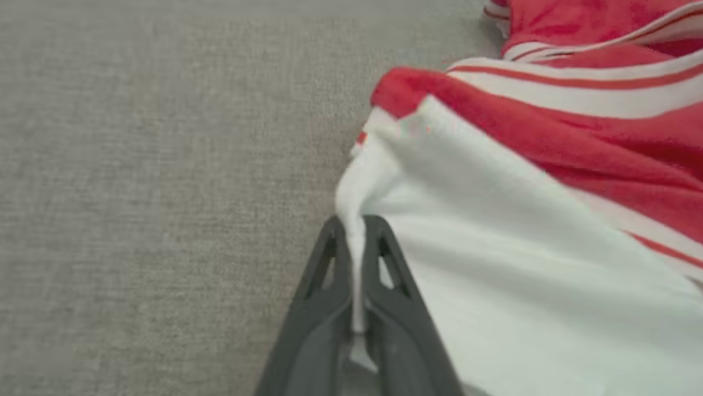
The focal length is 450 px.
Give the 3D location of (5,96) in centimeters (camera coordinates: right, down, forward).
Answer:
(-11.2, -3.3, 14.7)

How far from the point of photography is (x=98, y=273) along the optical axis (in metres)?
0.115

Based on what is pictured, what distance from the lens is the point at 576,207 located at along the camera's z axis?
0.120 meters

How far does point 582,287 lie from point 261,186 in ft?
0.310

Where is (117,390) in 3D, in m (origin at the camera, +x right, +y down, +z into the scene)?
(-0.051, 0.042, 0.100)

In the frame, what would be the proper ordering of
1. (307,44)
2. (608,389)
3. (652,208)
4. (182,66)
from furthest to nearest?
(307,44) > (182,66) > (652,208) > (608,389)

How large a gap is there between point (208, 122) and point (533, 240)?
0.357 ft

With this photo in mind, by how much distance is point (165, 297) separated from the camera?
0.114m

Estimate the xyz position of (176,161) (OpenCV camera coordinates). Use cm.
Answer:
(-5.3, -1.1, 14.0)

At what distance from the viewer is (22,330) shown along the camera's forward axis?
10.4cm

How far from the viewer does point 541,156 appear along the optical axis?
139 mm

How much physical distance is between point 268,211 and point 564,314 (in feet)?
0.285

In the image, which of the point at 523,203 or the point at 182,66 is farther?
the point at 182,66

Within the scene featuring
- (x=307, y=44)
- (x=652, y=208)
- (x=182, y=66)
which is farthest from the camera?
(x=307, y=44)

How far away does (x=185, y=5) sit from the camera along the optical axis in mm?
200

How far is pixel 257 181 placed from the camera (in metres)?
0.140

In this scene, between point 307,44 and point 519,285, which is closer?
point 519,285

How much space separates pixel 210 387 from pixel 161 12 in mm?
159

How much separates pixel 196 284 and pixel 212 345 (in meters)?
0.017

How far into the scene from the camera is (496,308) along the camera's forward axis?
0.120 metres

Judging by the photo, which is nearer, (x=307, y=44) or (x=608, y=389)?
(x=608, y=389)

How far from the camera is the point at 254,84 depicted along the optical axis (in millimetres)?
169

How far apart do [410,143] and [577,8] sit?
147 millimetres
